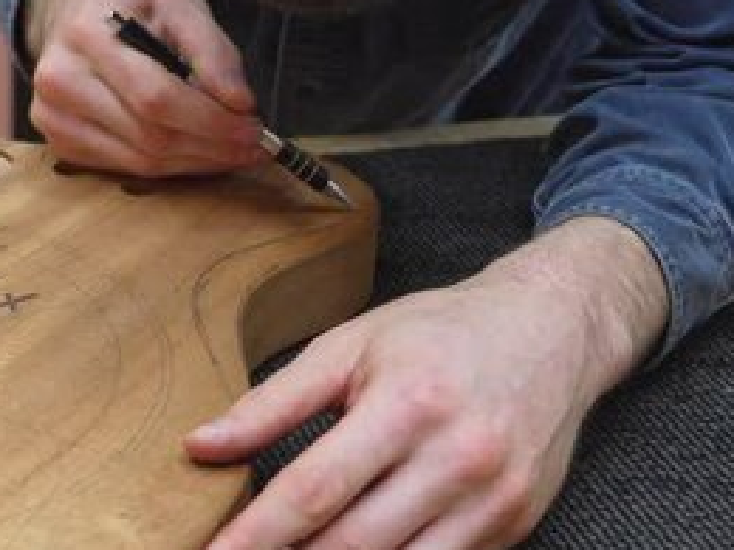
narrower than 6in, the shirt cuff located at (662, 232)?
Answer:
Yes
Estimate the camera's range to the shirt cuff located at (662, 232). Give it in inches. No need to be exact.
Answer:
Around 43in
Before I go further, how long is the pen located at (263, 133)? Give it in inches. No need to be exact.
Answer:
Around 5in
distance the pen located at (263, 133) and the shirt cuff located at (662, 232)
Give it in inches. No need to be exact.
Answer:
Around 7in
